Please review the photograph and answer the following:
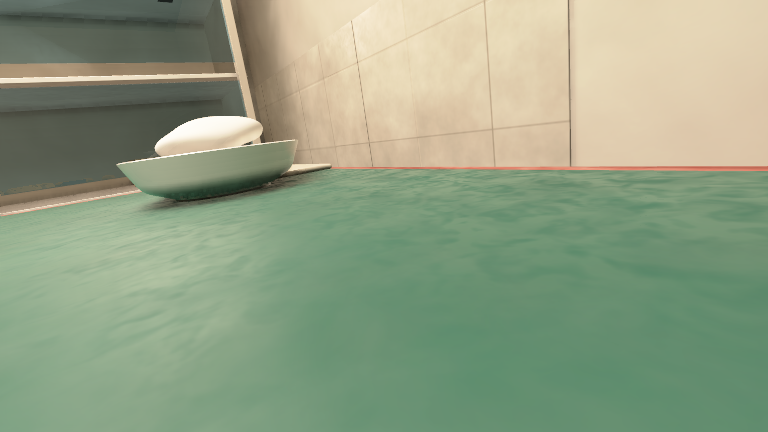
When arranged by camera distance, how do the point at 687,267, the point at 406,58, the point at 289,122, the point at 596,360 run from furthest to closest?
1. the point at 289,122
2. the point at 406,58
3. the point at 687,267
4. the point at 596,360

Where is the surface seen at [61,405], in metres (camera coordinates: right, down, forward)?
(-0.117, 0.069, 0.126)

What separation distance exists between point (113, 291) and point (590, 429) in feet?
0.919

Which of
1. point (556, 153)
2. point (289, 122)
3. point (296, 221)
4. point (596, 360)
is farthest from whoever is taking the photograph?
point (289, 122)

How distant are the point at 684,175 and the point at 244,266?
40.6cm

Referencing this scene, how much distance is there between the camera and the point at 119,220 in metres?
0.570

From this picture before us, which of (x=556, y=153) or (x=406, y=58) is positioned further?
(x=406, y=58)

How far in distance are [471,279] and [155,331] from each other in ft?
0.525

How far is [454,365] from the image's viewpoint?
4.62 inches

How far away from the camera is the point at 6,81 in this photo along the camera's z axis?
1.225 metres

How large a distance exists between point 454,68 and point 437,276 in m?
0.901

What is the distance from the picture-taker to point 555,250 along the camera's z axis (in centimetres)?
20.1

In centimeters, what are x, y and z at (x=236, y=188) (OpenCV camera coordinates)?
(-29.2, -5.5, 68.8)

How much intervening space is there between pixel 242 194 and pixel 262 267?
492mm

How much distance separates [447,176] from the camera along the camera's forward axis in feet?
1.776

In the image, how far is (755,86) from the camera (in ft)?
1.698

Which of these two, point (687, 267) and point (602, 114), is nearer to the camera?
point (687, 267)

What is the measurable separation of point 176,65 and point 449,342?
8.182ft

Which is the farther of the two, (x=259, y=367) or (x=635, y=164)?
(x=635, y=164)

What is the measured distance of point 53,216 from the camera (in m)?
0.779

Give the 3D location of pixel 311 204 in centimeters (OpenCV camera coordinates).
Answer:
(-9.7, -1.5, 46.5)

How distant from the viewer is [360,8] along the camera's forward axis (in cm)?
123.8

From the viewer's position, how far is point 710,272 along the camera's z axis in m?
0.153
